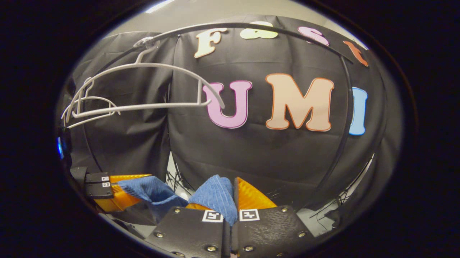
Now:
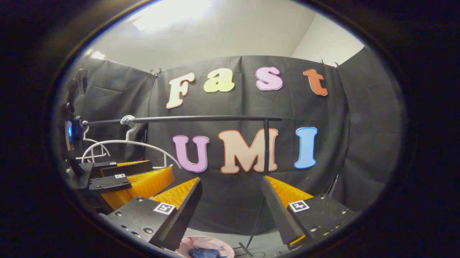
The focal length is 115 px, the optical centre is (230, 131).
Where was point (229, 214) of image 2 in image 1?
[265, 186]
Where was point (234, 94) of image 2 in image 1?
[279, 41]
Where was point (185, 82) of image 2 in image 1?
[216, 32]
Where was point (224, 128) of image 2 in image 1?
[271, 72]
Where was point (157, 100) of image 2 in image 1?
[182, 54]
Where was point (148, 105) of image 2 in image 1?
[171, 59]
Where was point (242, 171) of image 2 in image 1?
[292, 128]
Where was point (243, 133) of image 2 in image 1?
[295, 80]
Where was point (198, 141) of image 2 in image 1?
[238, 87]
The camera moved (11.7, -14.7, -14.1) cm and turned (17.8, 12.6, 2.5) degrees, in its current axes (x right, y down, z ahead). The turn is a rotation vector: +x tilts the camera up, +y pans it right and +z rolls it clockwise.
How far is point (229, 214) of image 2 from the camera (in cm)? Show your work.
Same point in image 1: (265, 186)
Lens distortion: too large to triangulate
Depth by eye ≈ 63.5 cm
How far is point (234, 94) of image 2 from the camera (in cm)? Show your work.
Same point in image 1: (279, 41)
Lens distortion: too large to triangulate
Depth by eye ≈ 76.1 cm
